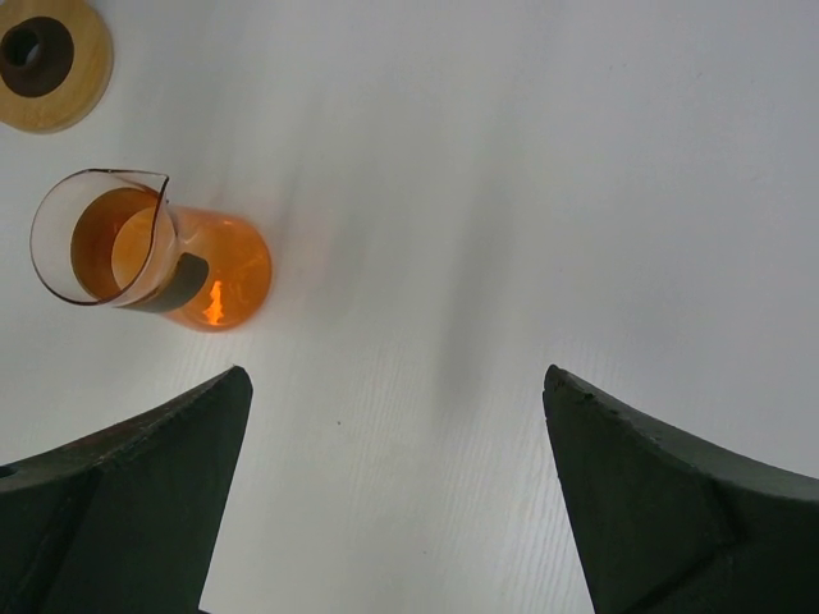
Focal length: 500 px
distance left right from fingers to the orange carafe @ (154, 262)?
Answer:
From here, 0.123 m to the left.
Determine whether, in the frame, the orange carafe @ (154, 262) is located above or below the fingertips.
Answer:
The orange carafe @ (154, 262) appears above the fingertips in the frame.
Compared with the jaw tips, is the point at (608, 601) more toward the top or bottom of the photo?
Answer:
The point at (608, 601) is closer to the bottom edge than the jaw tips.
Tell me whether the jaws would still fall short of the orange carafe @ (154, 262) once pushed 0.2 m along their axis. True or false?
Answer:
false
